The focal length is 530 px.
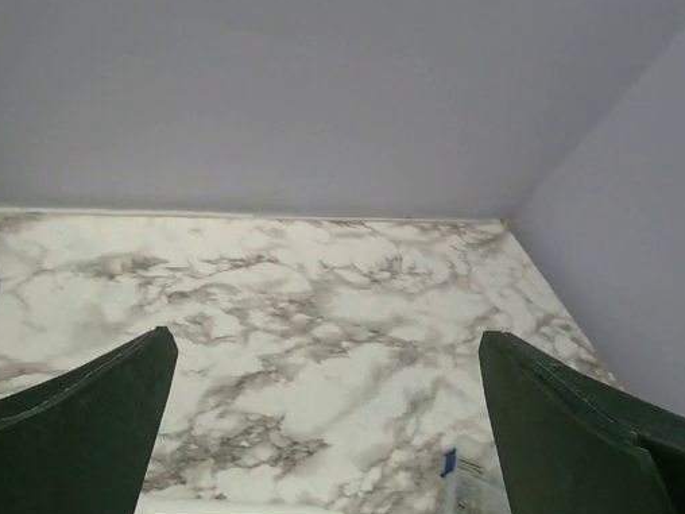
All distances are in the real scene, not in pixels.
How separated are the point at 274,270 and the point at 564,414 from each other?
0.605 metres

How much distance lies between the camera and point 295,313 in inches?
25.46

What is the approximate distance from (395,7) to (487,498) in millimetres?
550

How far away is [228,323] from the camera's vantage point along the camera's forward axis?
595 millimetres

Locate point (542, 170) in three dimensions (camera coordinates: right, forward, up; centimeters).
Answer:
(36.8, 96.6, 15.8)

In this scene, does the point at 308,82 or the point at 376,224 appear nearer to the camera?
the point at 308,82

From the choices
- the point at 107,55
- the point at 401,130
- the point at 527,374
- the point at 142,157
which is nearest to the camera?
the point at 527,374

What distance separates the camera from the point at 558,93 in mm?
810

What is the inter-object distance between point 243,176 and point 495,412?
1.953ft

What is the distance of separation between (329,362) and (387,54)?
367 mm

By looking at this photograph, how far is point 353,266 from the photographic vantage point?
0.752 m

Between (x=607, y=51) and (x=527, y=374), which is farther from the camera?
(x=607, y=51)

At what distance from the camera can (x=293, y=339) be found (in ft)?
2.033

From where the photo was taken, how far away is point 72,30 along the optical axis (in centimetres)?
47.2

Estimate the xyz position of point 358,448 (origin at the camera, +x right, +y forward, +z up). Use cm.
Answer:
(1.7, 55.7, -20.5)

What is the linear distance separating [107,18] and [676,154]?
0.801 m

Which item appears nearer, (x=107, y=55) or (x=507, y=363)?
(x=507, y=363)

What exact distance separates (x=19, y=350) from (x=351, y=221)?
48.1 cm

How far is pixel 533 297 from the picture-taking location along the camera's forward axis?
2.965 ft

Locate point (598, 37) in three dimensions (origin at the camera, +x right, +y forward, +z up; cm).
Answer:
(36.0, 74.3, 30.9)

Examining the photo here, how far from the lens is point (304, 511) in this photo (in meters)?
0.460

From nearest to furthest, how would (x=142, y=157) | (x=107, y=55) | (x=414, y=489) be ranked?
(x=107, y=55) → (x=414, y=489) → (x=142, y=157)

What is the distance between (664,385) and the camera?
82.3cm
